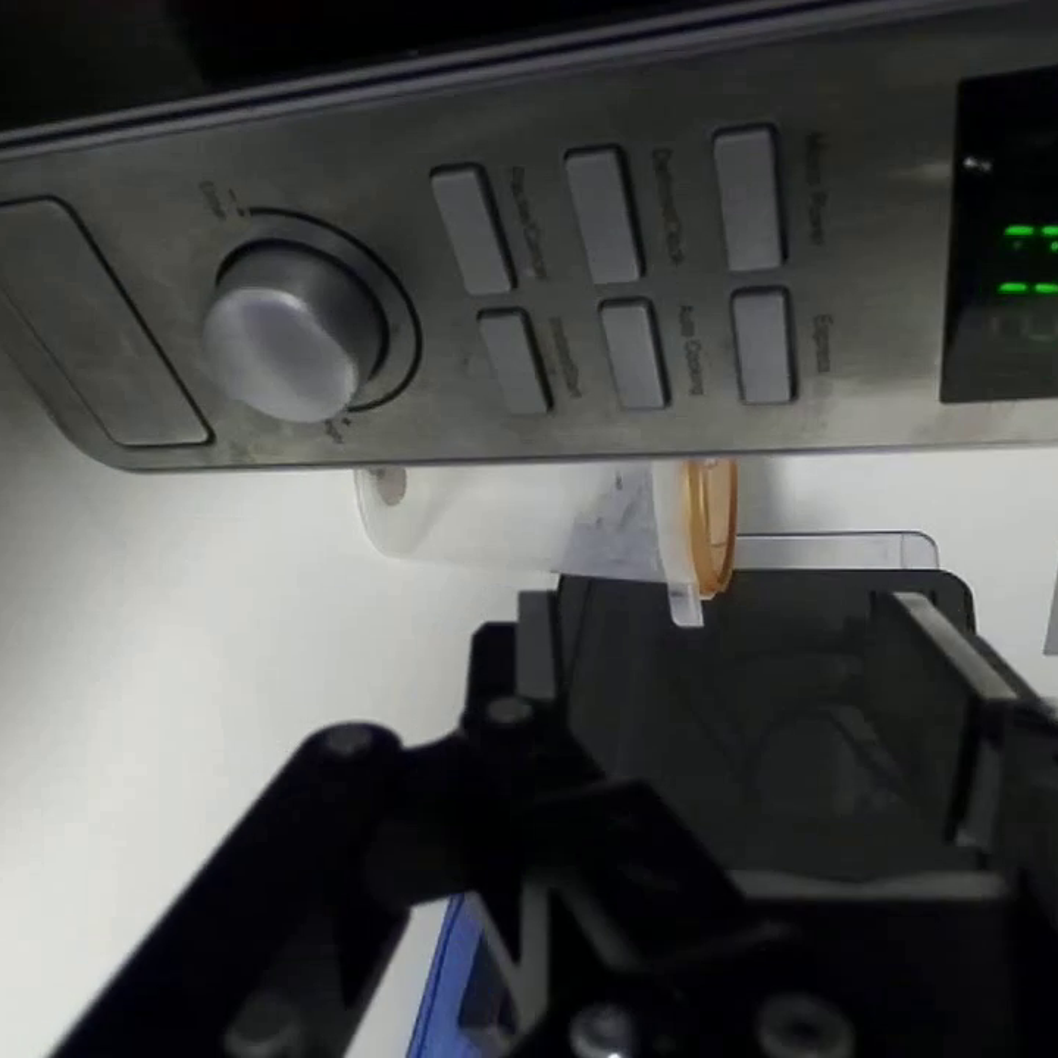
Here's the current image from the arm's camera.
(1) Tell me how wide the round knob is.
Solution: 0.028 m
